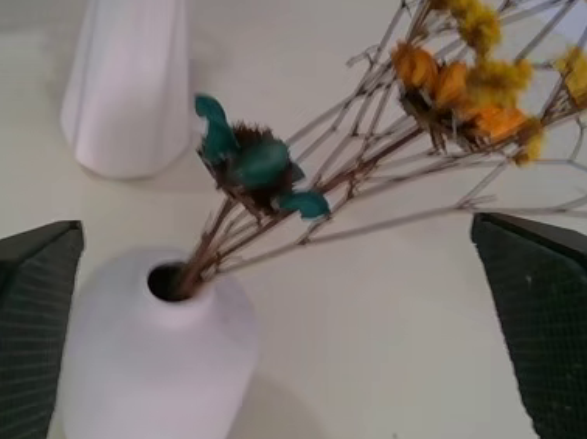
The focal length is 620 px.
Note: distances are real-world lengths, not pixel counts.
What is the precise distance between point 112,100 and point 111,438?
0.189m

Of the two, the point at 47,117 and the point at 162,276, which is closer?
the point at 162,276

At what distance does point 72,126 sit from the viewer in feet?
1.191

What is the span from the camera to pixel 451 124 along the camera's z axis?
0.171 m

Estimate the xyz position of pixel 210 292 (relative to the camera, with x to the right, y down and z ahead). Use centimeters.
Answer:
(-3.0, 2.6, 21.8)

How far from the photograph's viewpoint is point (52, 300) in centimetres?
8.5

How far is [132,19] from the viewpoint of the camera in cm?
31.3

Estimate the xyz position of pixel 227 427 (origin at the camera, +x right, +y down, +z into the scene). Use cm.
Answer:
(-2.6, 8.2, 24.4)

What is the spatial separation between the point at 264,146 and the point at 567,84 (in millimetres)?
83

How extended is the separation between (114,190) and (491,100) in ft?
0.833

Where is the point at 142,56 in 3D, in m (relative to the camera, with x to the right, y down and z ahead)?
(-0.084, -0.091, 0.328)

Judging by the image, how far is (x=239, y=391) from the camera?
229 mm

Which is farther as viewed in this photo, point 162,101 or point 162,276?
point 162,101

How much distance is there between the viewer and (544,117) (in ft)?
0.559

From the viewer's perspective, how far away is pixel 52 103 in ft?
1.312

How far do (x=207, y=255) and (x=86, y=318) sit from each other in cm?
5.2

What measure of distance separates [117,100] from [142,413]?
18.9 cm

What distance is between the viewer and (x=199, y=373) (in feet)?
0.706

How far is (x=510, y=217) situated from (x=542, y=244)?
15 millimetres

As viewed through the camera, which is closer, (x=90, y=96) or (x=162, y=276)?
(x=162, y=276)

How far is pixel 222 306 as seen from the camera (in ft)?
0.732
